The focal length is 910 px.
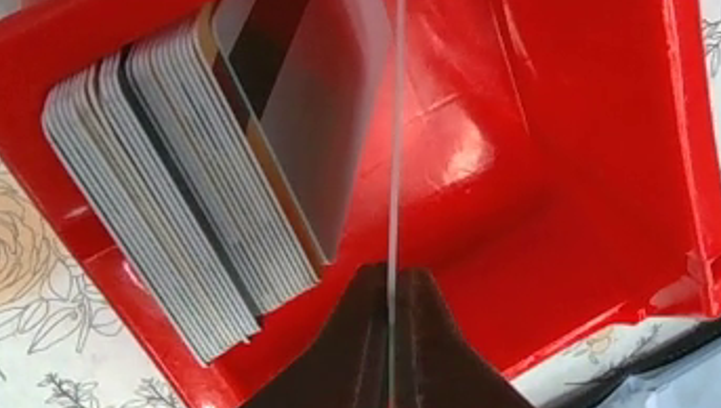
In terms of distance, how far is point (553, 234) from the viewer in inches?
10.32

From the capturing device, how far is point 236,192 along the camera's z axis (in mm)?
144

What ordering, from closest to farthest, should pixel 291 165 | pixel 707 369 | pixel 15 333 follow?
pixel 291 165
pixel 15 333
pixel 707 369

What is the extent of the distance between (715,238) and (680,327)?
15.4cm

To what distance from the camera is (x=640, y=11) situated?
171mm

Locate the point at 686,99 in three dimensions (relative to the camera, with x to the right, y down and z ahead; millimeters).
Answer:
(66, -21, 178)

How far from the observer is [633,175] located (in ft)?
0.698

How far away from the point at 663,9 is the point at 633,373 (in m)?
0.216

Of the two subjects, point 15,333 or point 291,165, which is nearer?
point 291,165

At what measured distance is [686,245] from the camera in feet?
0.681

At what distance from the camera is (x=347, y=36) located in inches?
7.68

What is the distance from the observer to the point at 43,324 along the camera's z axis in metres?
0.241

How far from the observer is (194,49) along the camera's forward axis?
12.9 centimetres

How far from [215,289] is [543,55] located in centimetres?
11.1

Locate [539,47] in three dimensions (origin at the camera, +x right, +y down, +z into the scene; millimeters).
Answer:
(45, -39, 221)

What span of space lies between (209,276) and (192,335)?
0.010 metres

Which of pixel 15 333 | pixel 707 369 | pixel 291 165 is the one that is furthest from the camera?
pixel 707 369

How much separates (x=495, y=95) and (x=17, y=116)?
148 mm

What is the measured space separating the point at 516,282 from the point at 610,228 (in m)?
0.033

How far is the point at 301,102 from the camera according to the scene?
162 mm

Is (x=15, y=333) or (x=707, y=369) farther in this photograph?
(x=707, y=369)

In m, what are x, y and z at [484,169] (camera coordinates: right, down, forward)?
(0.036, -0.010, 0.258)
